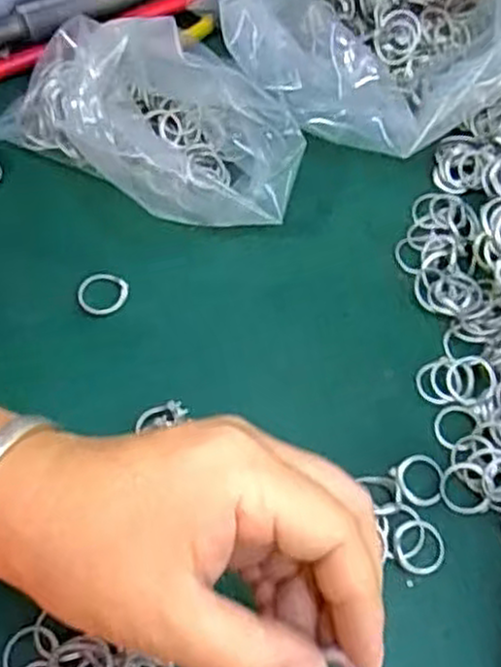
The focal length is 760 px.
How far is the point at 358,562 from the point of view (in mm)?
213

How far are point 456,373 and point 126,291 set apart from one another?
156 mm

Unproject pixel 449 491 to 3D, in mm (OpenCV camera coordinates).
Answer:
(84, 67, 320)

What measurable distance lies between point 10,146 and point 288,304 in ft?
0.54

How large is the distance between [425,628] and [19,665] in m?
0.15

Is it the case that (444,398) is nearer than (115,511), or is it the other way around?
(115,511)

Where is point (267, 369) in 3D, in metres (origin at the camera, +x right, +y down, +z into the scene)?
(0.008, 0.016, 0.350)

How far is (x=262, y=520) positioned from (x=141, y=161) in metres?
0.23

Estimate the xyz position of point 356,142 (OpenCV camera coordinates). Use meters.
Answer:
(0.053, -0.095, 0.377)

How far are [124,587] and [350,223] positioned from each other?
0.23 meters

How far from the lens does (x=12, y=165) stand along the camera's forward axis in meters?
0.39

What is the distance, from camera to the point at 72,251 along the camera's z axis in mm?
363

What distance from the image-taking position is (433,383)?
0.34 m

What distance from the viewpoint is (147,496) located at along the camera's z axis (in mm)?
207

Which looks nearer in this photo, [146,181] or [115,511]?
[115,511]

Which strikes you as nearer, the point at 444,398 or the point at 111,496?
the point at 111,496

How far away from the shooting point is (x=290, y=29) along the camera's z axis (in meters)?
0.39

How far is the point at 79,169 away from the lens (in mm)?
383

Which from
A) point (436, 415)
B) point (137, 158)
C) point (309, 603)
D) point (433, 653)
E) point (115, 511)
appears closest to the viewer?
point (115, 511)

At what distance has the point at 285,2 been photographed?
0.38 meters

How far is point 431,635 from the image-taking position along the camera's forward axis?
0.962 ft

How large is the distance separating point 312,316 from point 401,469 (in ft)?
0.28

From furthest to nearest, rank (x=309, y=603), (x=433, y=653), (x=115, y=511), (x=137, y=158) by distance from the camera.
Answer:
(x=137, y=158) → (x=433, y=653) → (x=309, y=603) → (x=115, y=511)
